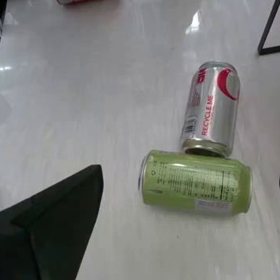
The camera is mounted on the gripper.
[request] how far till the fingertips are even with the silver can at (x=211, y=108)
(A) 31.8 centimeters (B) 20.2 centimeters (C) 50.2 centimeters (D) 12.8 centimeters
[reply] (B)
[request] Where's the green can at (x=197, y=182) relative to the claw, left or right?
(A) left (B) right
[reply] (B)
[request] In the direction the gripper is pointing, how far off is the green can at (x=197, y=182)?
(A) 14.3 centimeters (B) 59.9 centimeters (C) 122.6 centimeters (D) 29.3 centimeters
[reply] (A)
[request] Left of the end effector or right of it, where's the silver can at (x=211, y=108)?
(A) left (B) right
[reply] (B)
